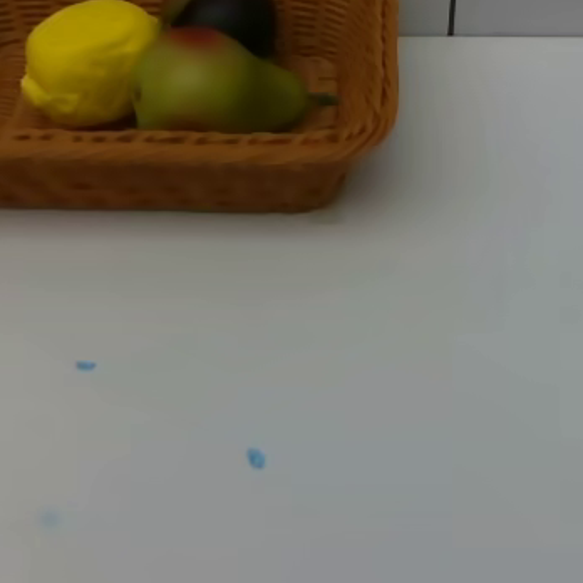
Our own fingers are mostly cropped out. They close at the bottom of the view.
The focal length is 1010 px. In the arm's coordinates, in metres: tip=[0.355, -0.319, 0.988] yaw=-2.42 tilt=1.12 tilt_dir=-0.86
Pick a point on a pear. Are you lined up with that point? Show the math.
Pear: at (198, 81)
Spot straight below the gripper: below the picture
Gap right in the picture ~ -0.072 m
Gap up in the picture ~ 0.369 m
Picture right, in the arm's axes = (cos(yaw), sin(yaw)) = (cos(-2.42), sin(-2.42)) = (-0.751, -0.661)
Picture up, in the arm's axes = (-sin(yaw), cos(yaw)) = (0.661, -0.751)
Move = gap right * picture right + gap up * picture up = -0.072 * (-0.751, -0.661) + 0.369 * (0.661, -0.751) = (0.298, -0.230) m
Target = tip + move = (0.355, -0.319) + (0.298, -0.230) = (0.653, -0.549) m
Length of the move = sqrt(0.298**2 + (-0.230)**2) = 0.376 m
Lined up (within 0.02 m)? 0.376 >= 0.02, so no
